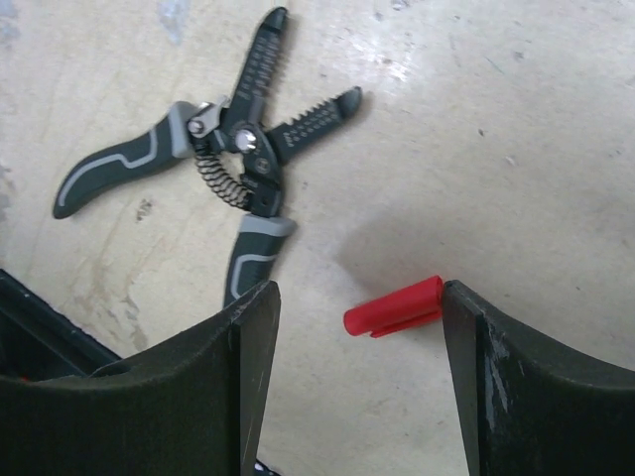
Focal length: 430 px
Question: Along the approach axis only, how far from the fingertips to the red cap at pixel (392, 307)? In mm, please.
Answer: Still 10 mm.

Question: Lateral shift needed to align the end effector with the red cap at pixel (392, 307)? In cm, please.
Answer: Something like 1.2 cm right.

